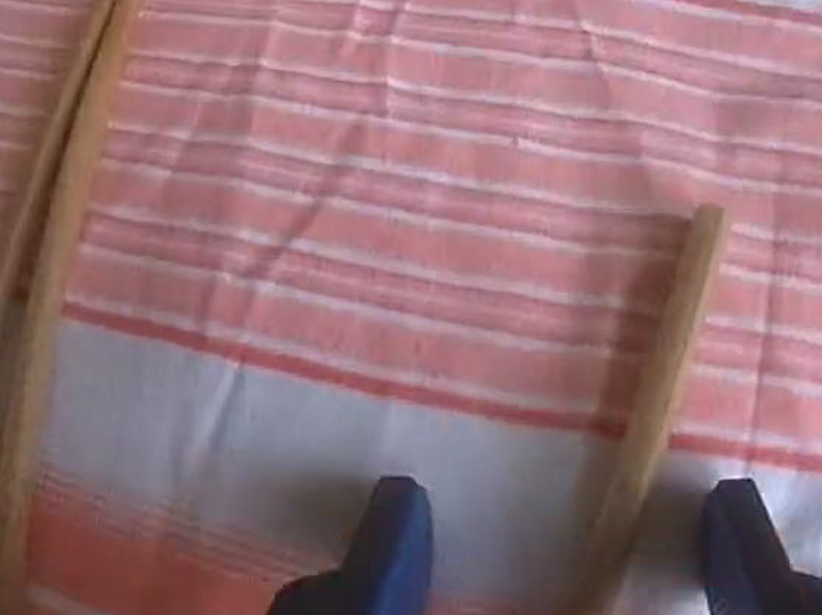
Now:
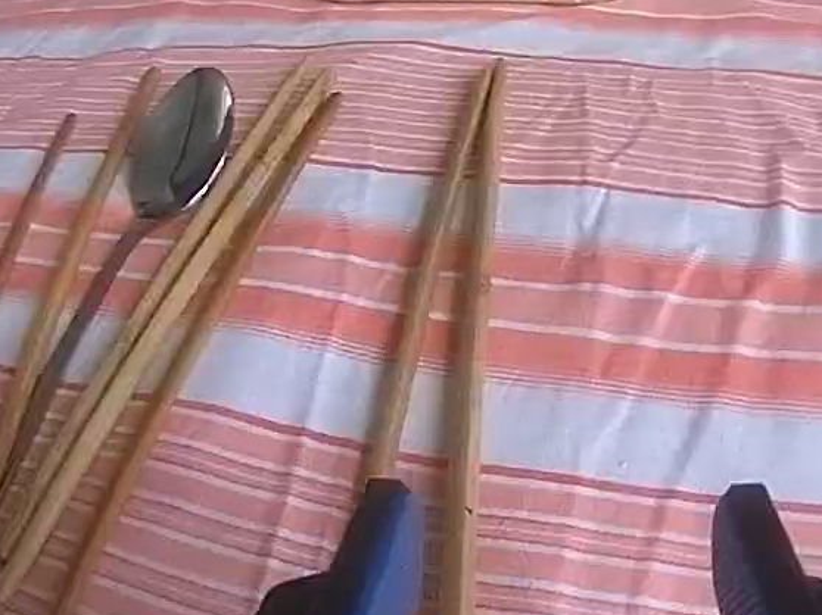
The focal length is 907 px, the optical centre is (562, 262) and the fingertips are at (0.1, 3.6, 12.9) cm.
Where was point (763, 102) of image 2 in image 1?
[612, 80]
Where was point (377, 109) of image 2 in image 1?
out of view
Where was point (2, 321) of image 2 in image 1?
out of view
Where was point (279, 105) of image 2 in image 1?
out of view
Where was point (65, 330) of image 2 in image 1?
out of view
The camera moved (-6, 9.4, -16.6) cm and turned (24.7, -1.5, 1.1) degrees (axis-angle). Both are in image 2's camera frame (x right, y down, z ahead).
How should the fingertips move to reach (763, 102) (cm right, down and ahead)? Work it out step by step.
Same point in image 1: (612, 80)
Lens distortion: small
Without the rotation = (612, 80) rotated by (-24.7, 1.5, -1.1) degrees = (637, 476)
Disparity in y = 476 - 102 = 374 px
Pixels from centre = 476 - 262 = 214 px
Depth = (focal length * move down - pixels from centre * move ahead) / disparity = (907 * 9.4 - 214 * (-16.6)) / 374 = (8525.8 - (-3552.4)) / 374 = 12078.2 / 374 = 32.3 cm
Right of the camera ≈ 7.4 cm
Down from the camera ≈ -5.9 cm
Offset = (right, down, depth) - fingertips = (7.4, -5.9, 32.3) - (0.1, 3.6, 12.9) = (7.3, -9.5, 19.4) cm
Between the fingers? no
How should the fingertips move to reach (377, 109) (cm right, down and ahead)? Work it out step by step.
Same point in image 1: out of view, so can't triangulate
Estimated depth ≈ 32.4 cm
Right of the camera ≈ -6.7 cm
Down from the camera ≈ -5.6 cm
Offset = (right, down, depth) - fingertips = (-6.7, -5.6, 32.4) - (0.1, 3.6, 12.9) = (-6.8, -9.2, 19.5) cm
Between the fingers? no
